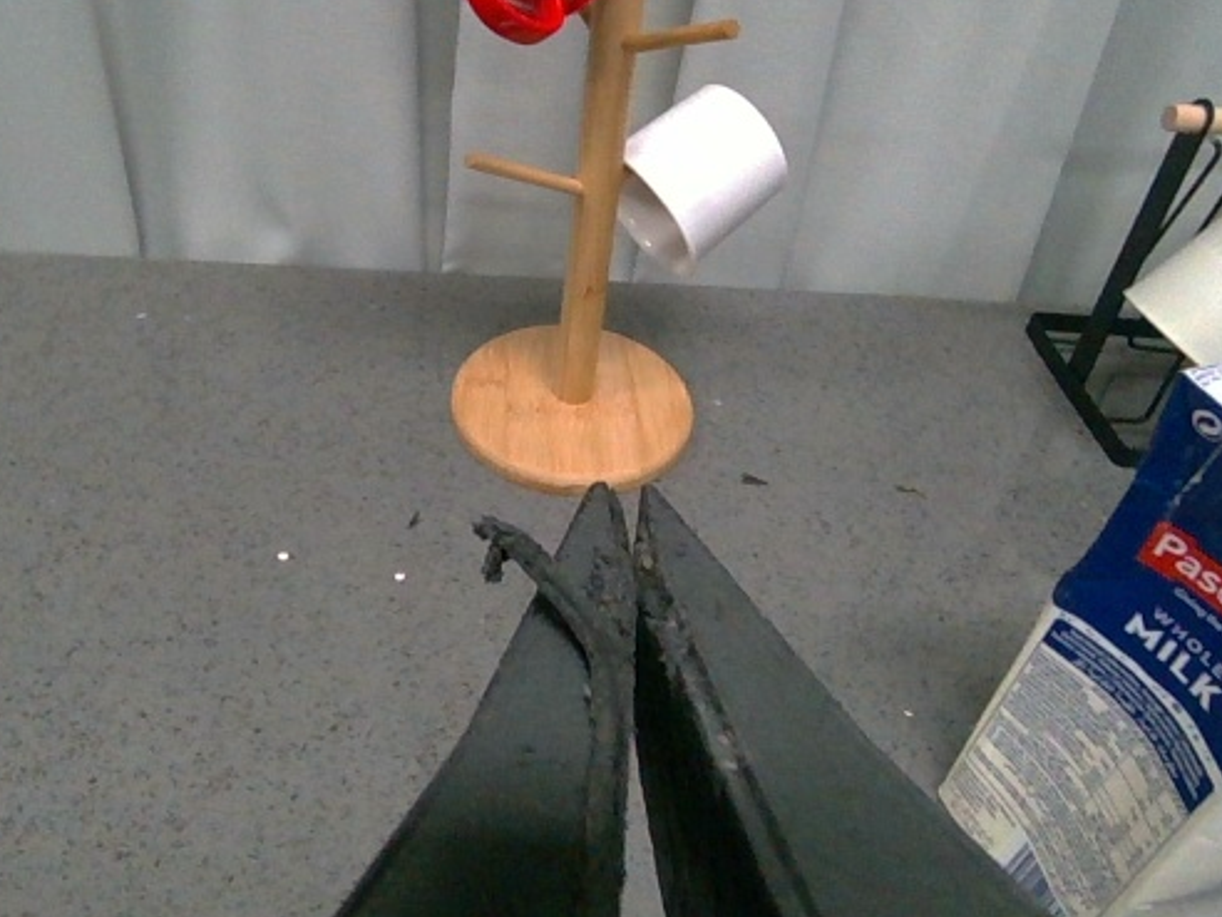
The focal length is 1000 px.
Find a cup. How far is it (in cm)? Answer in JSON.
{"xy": [704, 162], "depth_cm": 45.8}
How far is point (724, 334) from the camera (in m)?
0.620
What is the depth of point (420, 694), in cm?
39.5
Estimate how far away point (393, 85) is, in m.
0.585
